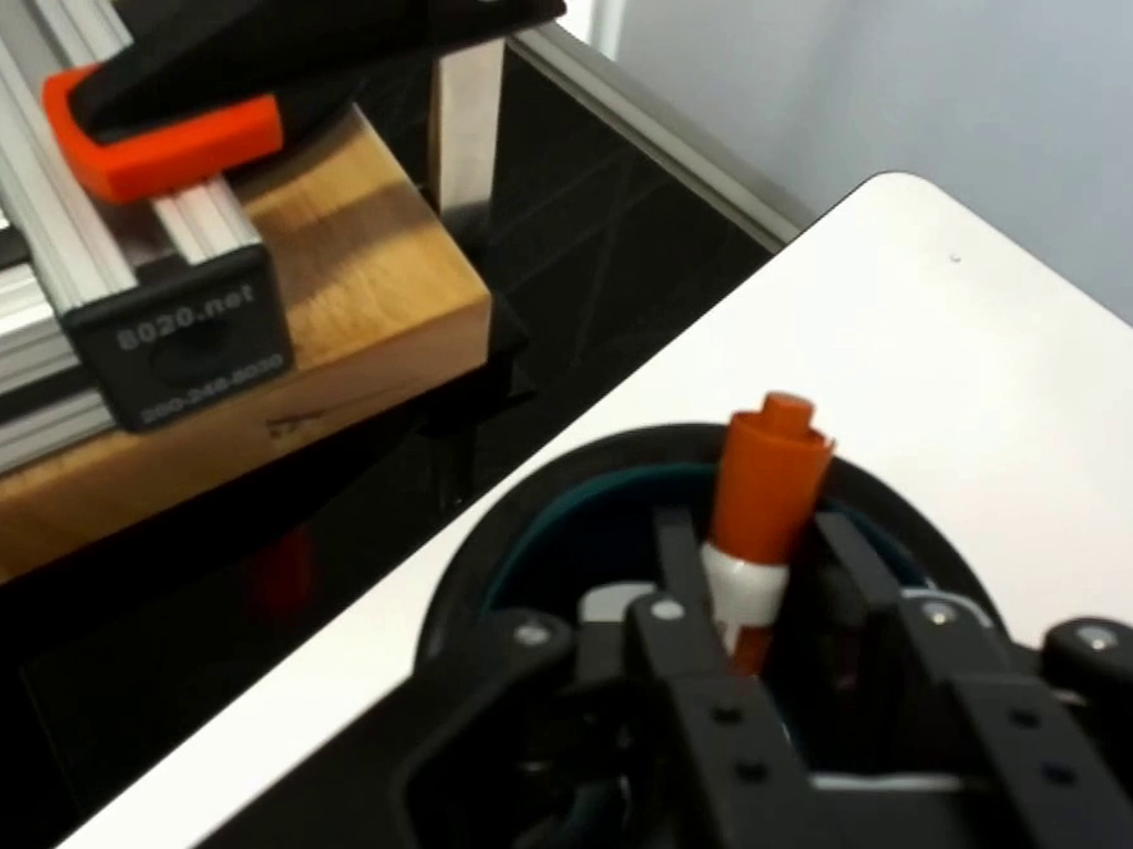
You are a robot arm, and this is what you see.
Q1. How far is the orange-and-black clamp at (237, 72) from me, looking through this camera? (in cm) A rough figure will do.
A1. 18 cm

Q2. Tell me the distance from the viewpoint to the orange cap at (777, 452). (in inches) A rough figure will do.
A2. 6 in

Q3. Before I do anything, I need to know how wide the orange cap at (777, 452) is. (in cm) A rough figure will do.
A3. 2 cm

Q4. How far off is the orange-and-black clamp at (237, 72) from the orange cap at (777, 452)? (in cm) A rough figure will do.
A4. 12 cm

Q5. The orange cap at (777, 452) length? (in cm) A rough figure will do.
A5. 3 cm

